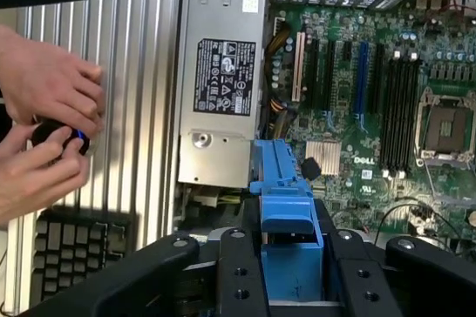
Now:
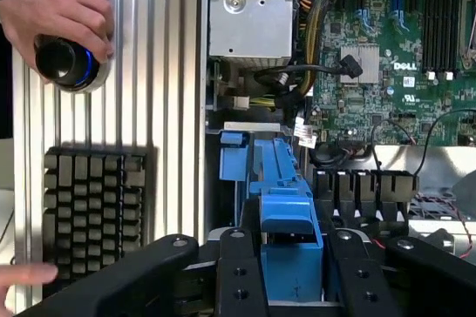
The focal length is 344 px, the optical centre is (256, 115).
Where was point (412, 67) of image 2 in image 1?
[371, 161]
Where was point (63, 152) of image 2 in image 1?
[53, 218]
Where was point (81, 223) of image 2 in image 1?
[66, 283]
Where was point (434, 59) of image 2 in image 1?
[390, 157]
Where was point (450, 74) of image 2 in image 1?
[402, 173]
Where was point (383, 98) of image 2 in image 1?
[342, 188]
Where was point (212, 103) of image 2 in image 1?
[180, 213]
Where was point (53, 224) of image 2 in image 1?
[40, 283]
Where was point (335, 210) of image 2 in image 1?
hidden
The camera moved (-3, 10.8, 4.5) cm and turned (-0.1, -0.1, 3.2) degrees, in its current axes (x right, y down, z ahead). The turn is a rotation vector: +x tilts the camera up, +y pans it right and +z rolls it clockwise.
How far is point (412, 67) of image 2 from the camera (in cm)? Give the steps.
In image 1: (371, 161)
Lens distortion: small
Corrected for the turn = (371, 161) rotated by (0.1, 0.1, -3.2) degrees = (374, 154)
Shift in y = 154 - 67 = 87 px
Pixels from centre = 154 - 115 = 39 px
Depth = (focal length · move down - pixels from centre · move ahead) / shift = (344 · 10.8 - 39 · 4.5) / 87 = (3715.2 - 175.5) / 87 = 3539.7 / 87 = 40.7 cm
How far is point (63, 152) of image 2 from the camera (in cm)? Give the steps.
In image 1: (53, 218)
Lens distortion: small
Corrected for the turn = (53, 218) rotated by (0.1, 0.1, -3.2) degrees = (60, 228)
Shift in y = 228 - 152 = 76 px
Pixels from centre = 228 - 115 = 113 px
Depth = (focal length · move down - pixels from centre · move ahead) / shift = (344 · 10.8 - 113 · 4.5) / 76 = (3715.2 - 508.5) / 76 = 3206.7 / 76 = 42.2 cm
